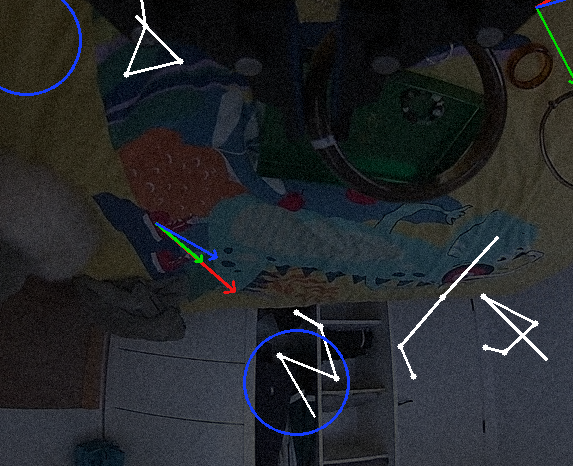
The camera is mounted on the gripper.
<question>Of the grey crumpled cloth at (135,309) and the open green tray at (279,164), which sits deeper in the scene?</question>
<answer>grey crumpled cloth</answer>
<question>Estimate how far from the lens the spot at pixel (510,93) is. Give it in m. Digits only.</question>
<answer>0.377</answer>
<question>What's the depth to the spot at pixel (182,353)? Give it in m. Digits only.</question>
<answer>1.504</answer>
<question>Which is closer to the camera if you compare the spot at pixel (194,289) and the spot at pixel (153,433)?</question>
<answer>spot at pixel (194,289)</answer>
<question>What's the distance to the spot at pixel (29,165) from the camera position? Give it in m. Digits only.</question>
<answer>0.350</answer>
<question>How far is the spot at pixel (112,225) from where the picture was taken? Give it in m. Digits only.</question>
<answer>0.553</answer>
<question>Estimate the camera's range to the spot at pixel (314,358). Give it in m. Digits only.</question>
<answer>1.662</answer>
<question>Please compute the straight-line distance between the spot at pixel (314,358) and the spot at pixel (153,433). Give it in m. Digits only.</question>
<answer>0.906</answer>
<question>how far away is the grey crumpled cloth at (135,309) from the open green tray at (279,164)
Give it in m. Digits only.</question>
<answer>0.552</answer>
